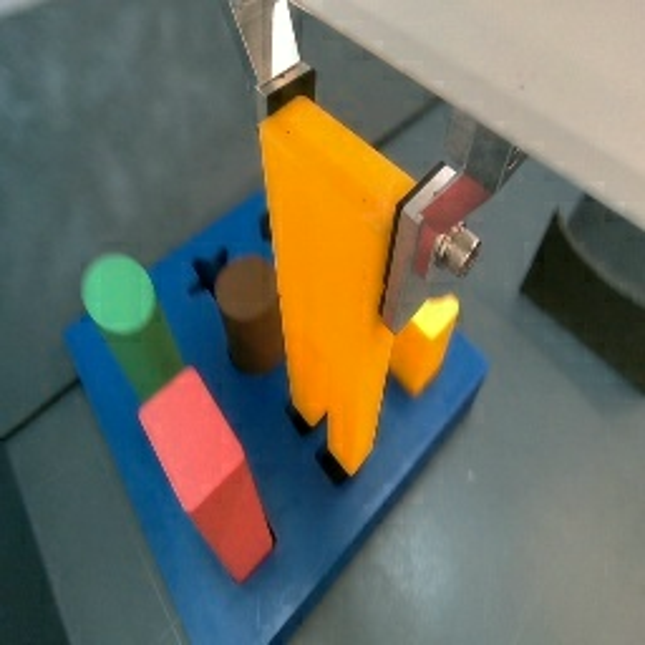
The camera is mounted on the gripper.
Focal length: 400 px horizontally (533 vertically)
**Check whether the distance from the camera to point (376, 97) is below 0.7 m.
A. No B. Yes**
B. Yes

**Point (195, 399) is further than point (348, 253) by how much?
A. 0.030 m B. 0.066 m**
A. 0.030 m

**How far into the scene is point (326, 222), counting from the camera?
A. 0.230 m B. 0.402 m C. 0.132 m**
C. 0.132 m

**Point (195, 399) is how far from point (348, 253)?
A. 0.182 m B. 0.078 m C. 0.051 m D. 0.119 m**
B. 0.078 m

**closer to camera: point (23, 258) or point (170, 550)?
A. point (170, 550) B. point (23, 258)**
A. point (170, 550)

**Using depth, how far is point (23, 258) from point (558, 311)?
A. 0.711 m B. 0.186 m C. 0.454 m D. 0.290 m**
C. 0.454 m

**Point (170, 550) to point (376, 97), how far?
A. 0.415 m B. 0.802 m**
A. 0.415 m

